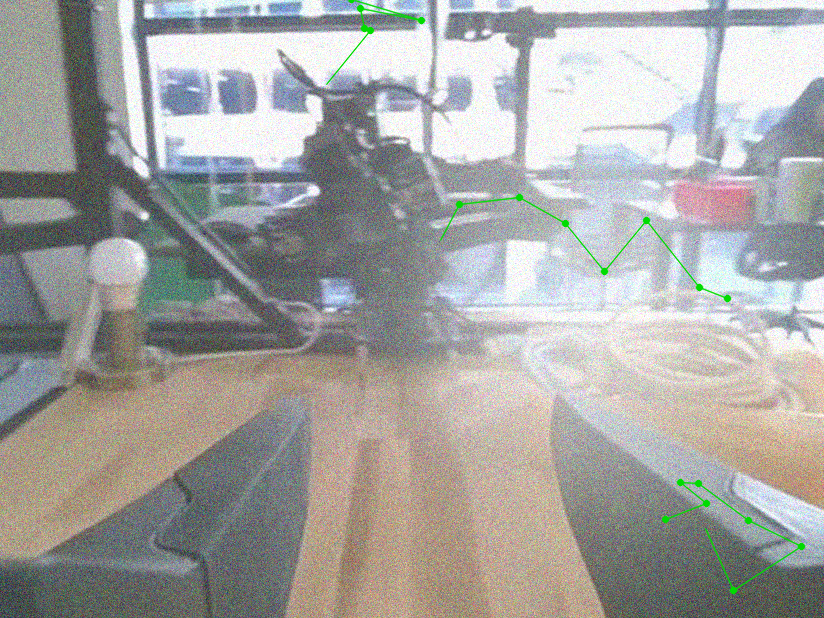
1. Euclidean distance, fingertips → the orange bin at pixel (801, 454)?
Approx. 44.8 cm.
